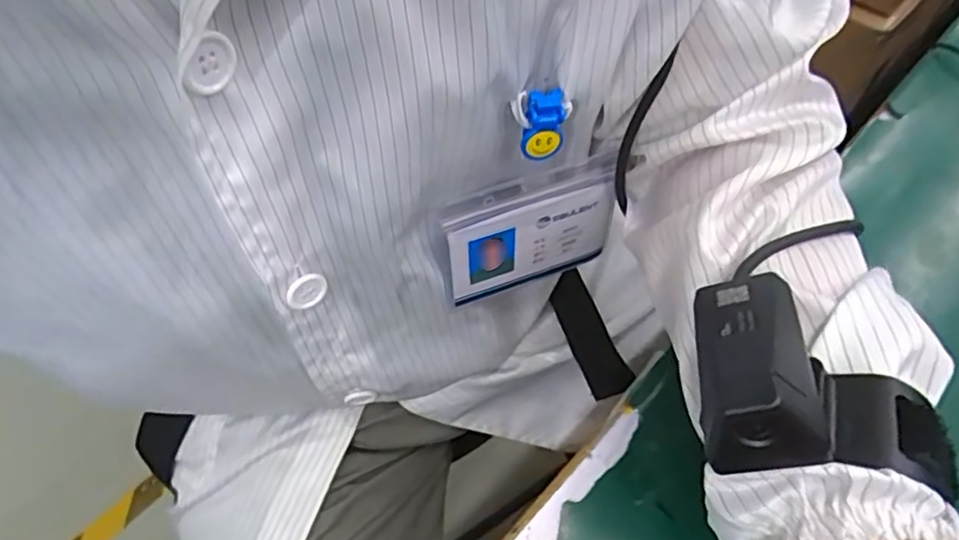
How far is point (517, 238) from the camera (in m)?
0.335
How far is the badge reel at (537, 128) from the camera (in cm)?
28.1
